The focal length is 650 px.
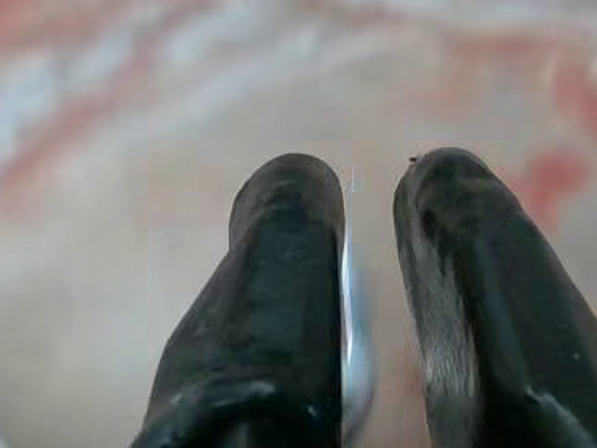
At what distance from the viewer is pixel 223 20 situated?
0.913 feet

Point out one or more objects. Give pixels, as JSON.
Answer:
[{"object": "fork", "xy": [349, 349]}]

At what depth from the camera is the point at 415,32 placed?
0.266 meters

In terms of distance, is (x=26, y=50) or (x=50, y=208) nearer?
(x=50, y=208)

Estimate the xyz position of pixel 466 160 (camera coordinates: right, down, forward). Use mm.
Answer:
(24, -9, 92)

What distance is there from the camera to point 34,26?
0.922 ft

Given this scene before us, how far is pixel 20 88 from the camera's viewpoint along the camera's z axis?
0.818ft

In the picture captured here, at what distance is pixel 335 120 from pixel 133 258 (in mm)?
85

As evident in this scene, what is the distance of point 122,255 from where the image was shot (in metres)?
0.186

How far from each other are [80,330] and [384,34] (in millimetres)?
170

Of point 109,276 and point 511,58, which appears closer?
point 109,276

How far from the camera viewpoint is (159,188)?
206 mm

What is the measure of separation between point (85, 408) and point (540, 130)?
16.7cm

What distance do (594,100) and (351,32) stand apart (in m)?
0.100

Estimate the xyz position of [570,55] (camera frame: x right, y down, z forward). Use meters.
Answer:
(0.109, -0.067, 0.252)

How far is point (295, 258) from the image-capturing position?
0.070 metres

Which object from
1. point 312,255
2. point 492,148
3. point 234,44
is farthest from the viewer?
point 234,44

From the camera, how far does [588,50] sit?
25.5 cm
